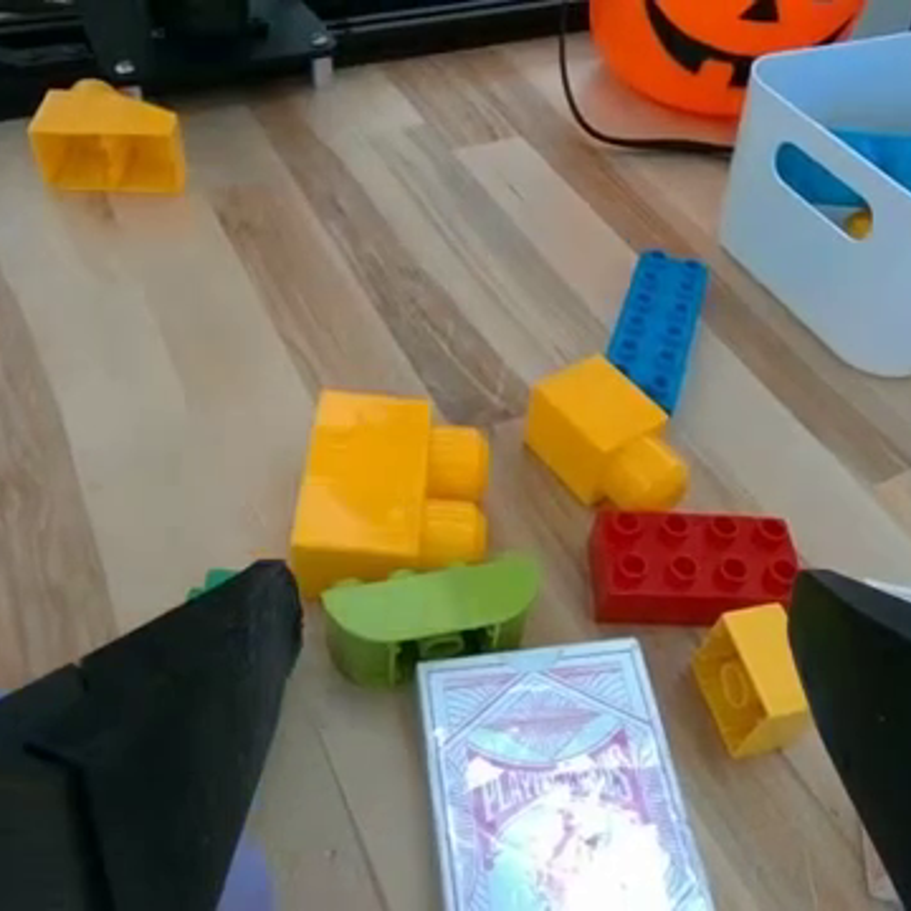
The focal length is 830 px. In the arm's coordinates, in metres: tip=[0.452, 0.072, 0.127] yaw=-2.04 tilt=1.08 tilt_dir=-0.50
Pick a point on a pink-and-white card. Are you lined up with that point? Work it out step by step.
Pink-and-white card: pixel (560, 818)
Going straight down, the gripper lands at: (484, 865)
Error right in the image ≈ 0.019 m
Error up in the image ≈ 0.012 m
Image right, in the arm's axes = (cos(yaw), sin(yaw)) = (cos(-2.04), sin(-2.04)) = (-0.452, -0.892)
Image up, in the arm's axes = (-sin(yaw), cos(yaw)) = (0.892, -0.452)
Move = error right · image right + error up · image up = 0.019 · (-0.452, -0.892) + 0.012 · (0.892, -0.452) = (0.002, -0.022) m
Goal = tip + move = (0.452, 0.072) + (0.002, -0.022) = (0.454, 0.050) m
Distance to move = √(0.002² + (-0.022)²) = 0.022 m
Lined up (within 0.02 m)? 0.022 ≥ 0.02, so no
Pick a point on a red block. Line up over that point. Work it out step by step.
Red block: pixel (684, 568)
Going straight down, the gripper lands at: (484, 865)
Error right in the image ≈ 0.064 m
Error up in the image ≈ 0.088 m
Image right, in the arm's axes = (cos(yaw), sin(yaw)) = (cos(-2.04), sin(-2.04)) = (-0.452, -0.892)
Image up, in the arm's axes = (-sin(yaw), cos(yaw)) = (0.892, -0.452)
Move = error right · image right + error up · image up = 0.064 · (-0.452, -0.892) + 0.088 · (0.892, -0.452) = (0.050, -0.097) m
Goal = tip + move = (0.452, 0.072) + (0.050, -0.097) = (0.502, -0.025) m
Distance to move = √(0.050² + (-0.097)²) = 0.109 m
Lined up already (within 0.02 m)? 0.109 ≥ 0.02, so no
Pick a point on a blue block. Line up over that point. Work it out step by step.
Blue block: pixel (651, 342)
Going straight down, the gripper lands at: (484, 865)
Error right in the image ≈ 0.071 m
Error up in the image ≈ 0.203 m
Image right, in the arm's axes = (cos(yaw), sin(yaw)) = (cos(-2.04), sin(-2.04)) = (-0.452, -0.892)
Image up, in the arm's axes = (-sin(yaw), cos(yaw)) = (0.892, -0.452)
Move = error right · image right + error up · image up = 0.071 · (-0.452, -0.892) + 0.203 · (0.892, -0.452) = (0.149, -0.155) m
Goal = tip + move = (0.452, 0.072) + (0.149, -0.155) = (0.601, -0.083) m
Distance to move = √(0.149² + (-0.155)²) = 0.215 m
Lined up already (within 0.02 m)? 0.215 ≥ 0.02, so no
